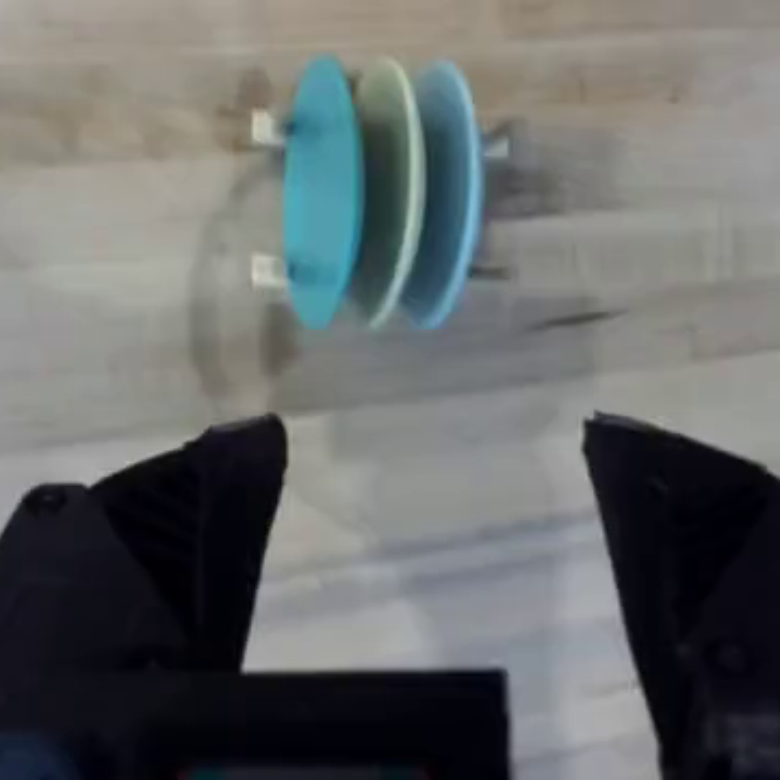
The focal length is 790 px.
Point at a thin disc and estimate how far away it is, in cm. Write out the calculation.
Position in the image: (388, 118)
Edges: (387, 319), (392, 62)
Size in pixels = √((392 - 387)² + (319 - 62)²) = 257 px
True size ≈ 10.1 cm
Distance from the camera = focal length × true size / size in pixels = 790 × 10.1 / 257 = 31.0 cm
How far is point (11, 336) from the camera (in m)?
0.382
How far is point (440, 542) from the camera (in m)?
0.442
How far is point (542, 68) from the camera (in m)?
0.414
